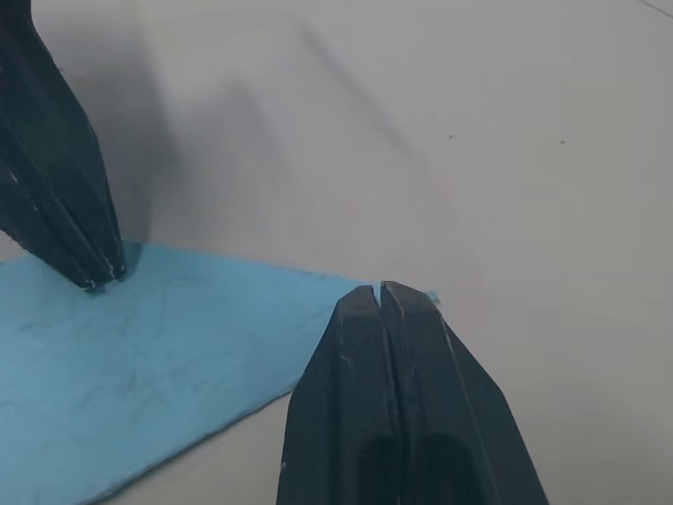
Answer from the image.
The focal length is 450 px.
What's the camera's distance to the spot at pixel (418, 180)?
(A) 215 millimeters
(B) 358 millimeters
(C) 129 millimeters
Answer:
(C)
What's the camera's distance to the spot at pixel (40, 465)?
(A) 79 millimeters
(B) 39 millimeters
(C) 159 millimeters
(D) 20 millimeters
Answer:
(A)
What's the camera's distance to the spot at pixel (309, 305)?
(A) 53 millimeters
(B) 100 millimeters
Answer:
(B)
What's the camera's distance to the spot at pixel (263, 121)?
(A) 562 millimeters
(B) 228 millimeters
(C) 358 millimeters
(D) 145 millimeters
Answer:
(D)
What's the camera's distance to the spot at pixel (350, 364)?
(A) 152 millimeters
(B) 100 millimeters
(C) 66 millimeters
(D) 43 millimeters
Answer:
(C)
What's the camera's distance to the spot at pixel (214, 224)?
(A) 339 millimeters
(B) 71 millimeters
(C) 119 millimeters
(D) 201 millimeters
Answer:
(C)
